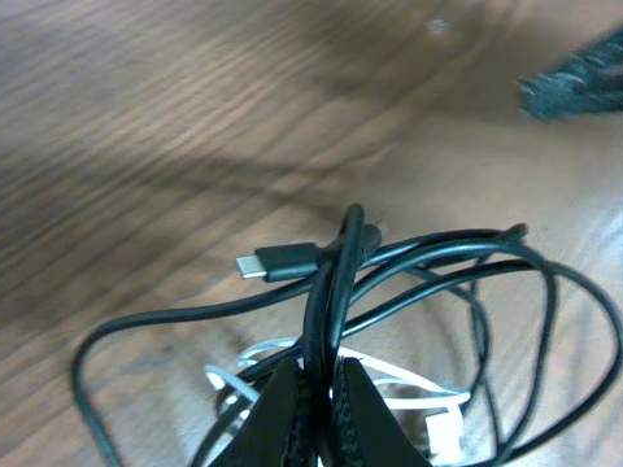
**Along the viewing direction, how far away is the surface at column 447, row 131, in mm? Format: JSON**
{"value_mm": 300}

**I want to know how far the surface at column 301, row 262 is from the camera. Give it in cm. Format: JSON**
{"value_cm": 12.2}

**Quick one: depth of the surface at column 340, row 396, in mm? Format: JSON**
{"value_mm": 78}

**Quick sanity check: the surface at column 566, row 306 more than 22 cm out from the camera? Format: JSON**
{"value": true}

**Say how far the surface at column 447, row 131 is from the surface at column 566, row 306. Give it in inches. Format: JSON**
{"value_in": 5.9}

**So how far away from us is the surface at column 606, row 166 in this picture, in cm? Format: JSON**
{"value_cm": 34.1}

